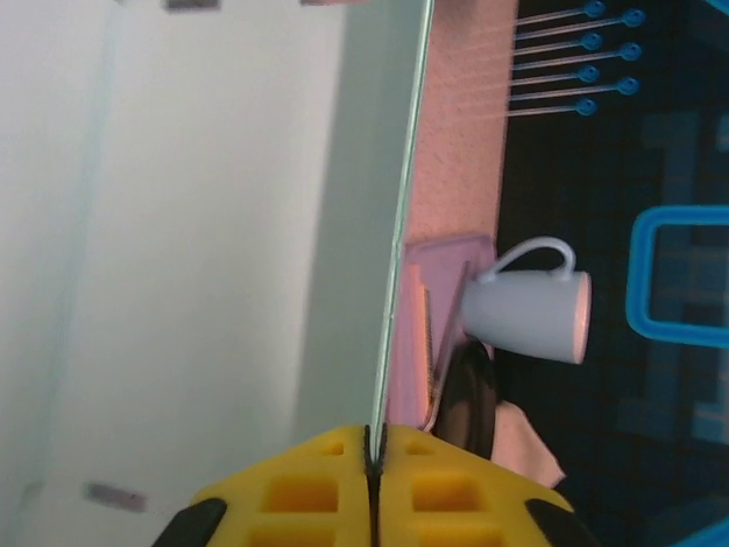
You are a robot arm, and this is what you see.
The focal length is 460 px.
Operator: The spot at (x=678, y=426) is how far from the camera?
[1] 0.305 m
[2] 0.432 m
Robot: 2
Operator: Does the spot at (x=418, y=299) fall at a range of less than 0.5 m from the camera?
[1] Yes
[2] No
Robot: 1
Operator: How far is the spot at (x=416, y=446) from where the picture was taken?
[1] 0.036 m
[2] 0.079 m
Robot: 2
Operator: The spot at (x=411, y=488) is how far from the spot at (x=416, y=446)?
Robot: 0.012 m
